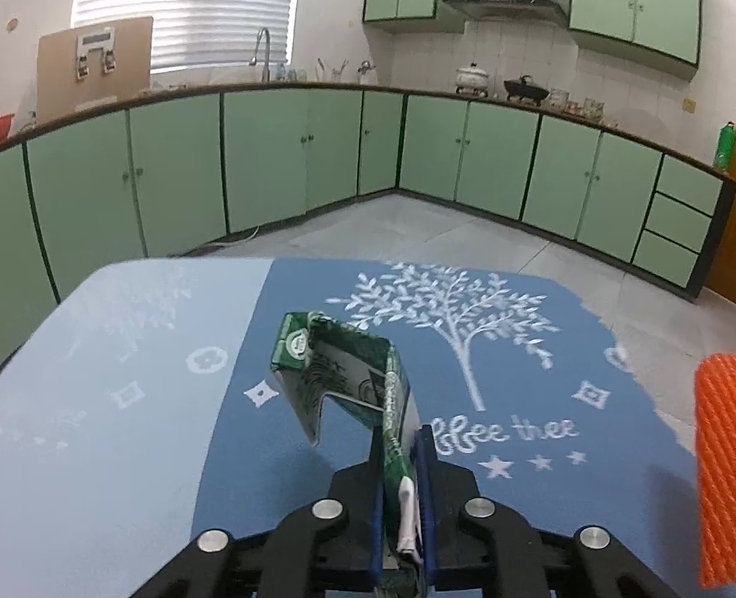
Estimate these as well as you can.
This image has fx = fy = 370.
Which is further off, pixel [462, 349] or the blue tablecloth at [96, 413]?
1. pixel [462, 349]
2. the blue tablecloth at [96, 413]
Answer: 1
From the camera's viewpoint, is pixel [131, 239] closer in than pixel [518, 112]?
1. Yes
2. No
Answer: 1
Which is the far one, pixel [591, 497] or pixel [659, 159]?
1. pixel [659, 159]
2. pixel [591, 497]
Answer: 1
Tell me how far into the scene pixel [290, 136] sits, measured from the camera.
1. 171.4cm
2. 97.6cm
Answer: 1
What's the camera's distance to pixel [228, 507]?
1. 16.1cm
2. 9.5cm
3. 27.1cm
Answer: 1
